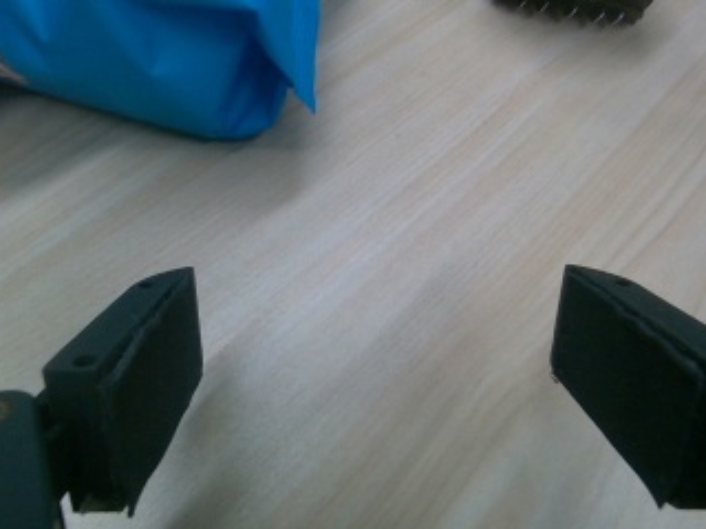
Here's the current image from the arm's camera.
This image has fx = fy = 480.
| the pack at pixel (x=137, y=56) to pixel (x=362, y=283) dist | 80 mm |
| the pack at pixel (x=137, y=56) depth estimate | 111 mm |
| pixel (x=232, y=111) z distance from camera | 135 mm |
